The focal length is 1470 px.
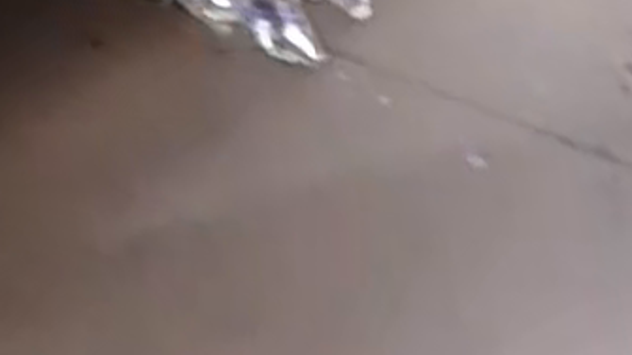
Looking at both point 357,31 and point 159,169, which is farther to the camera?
point 357,31

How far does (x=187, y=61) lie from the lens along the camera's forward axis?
1.740 m

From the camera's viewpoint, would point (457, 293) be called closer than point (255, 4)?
Yes

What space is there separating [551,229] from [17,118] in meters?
0.637

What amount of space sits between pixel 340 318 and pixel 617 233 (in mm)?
321

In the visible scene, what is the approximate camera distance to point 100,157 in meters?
1.681

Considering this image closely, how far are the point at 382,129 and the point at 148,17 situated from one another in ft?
1.055

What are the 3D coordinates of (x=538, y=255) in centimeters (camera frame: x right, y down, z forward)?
(24.8, 8.7, 163.4)

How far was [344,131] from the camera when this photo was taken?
1.772 m

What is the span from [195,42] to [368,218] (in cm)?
31.9

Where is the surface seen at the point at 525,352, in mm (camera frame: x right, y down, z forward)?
(218, 181, 1526)

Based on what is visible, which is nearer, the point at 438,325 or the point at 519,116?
the point at 438,325

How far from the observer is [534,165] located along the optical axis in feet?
5.577

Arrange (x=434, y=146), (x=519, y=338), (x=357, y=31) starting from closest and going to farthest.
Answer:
(x=519, y=338) → (x=434, y=146) → (x=357, y=31)

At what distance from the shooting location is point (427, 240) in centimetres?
168.1

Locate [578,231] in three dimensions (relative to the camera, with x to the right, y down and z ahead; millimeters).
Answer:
(294, 60, 1640)

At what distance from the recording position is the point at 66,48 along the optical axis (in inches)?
70.54

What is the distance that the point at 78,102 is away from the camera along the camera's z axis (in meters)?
1.726

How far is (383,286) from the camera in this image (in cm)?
164.3

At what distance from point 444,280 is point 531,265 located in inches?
3.85

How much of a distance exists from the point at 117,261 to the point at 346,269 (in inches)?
10.04

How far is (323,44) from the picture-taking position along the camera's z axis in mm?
1843

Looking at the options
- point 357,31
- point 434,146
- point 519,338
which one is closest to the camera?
point 519,338
